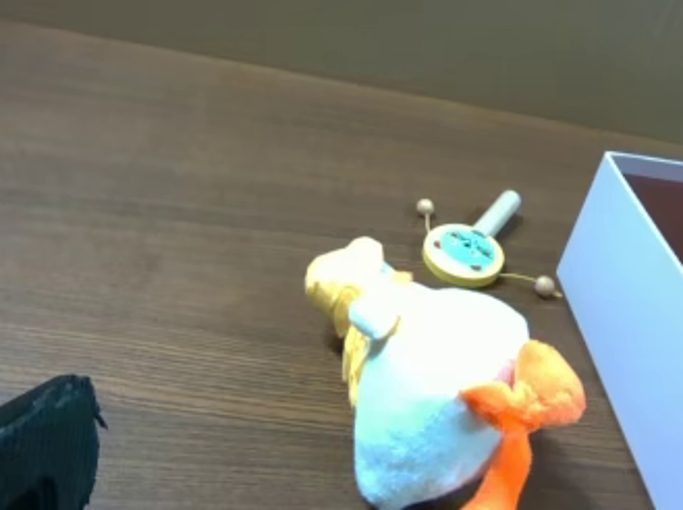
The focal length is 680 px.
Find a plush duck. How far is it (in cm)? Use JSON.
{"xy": [457, 386], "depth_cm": 23.7}
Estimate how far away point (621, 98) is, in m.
0.636
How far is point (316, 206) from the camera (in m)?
0.435
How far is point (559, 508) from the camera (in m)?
0.282
